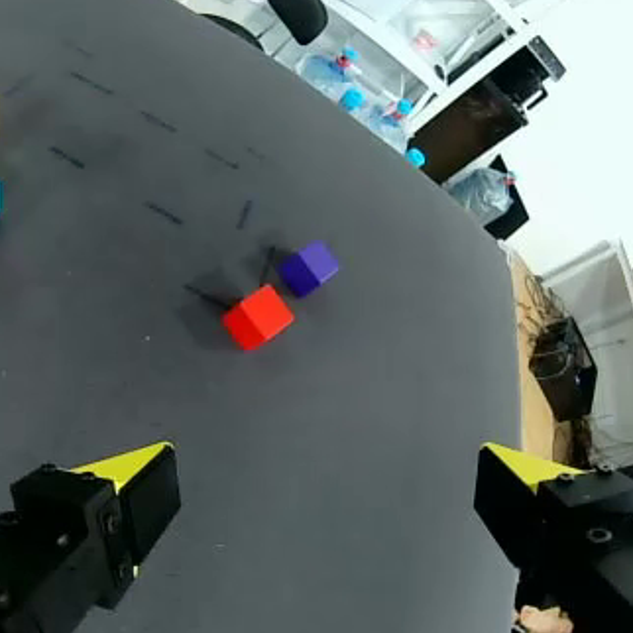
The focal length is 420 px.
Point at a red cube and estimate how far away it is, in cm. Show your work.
Pixel: (262, 313)
Opposite edges: (233, 335), (284, 301)
Apparent span = √((284 - 233)² + (335 - 301)²) = 61 px
Real span ≈ 4.1 cm
Depth = focal length × real span / apparent span = 420 × 4.1 / 61 = 28.2 cm
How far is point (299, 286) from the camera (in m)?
0.323
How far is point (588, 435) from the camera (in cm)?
243.2
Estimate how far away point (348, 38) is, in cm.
152.9
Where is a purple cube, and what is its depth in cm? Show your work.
Pixel: (311, 268)
Opposite edges: (286, 285), (329, 253)
Apparent span = √((329 - 286)² + (285 - 253)²) = 54 px
Real span ≈ 4.2 cm
Depth = focal length × real span / apparent span = 420 × 4.2 / 54 = 32.7 cm
